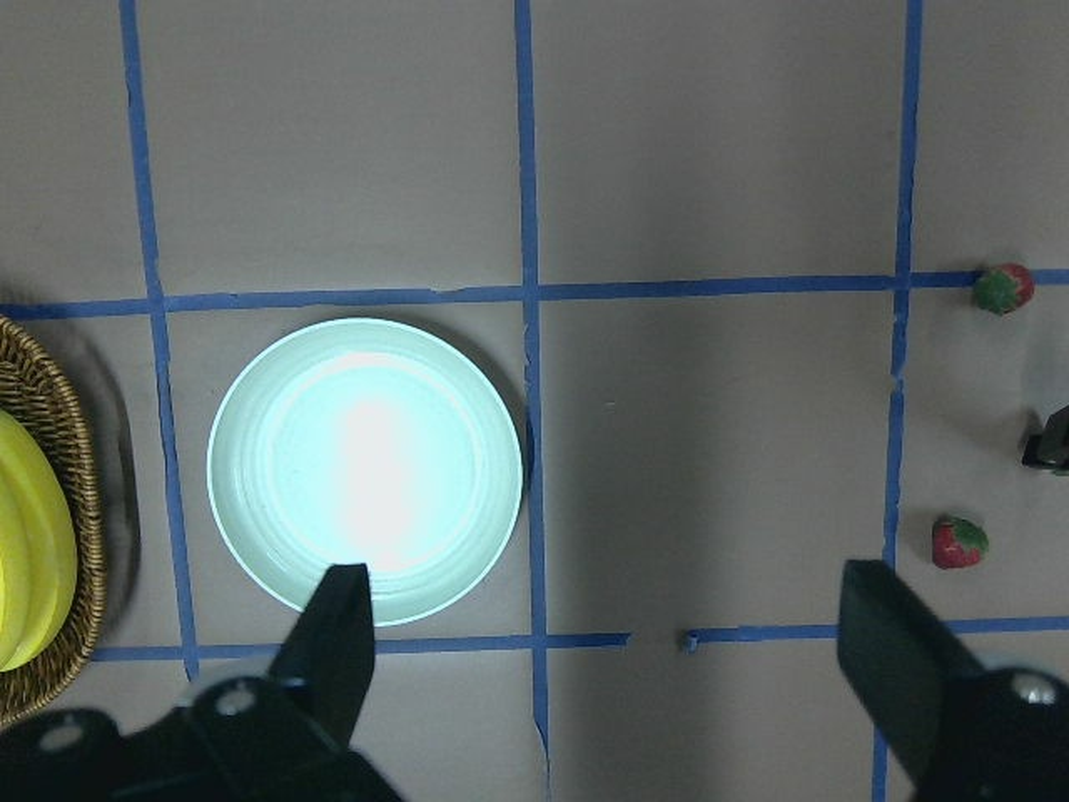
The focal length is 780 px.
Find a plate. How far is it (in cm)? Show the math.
Pixel: (364, 446)
Endpoints: (209, 438), (520, 500)
Apparent span = √((520 − 209)² + (500 − 438)²) = 317 px
Real span ≈ 19.8 cm
Depth = focal length × real span ÷ apparent span = 780 × 19.8 ÷ 317 = 48.7 cm
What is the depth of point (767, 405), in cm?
51.0
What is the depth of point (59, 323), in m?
0.493
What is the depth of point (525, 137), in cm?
48.1
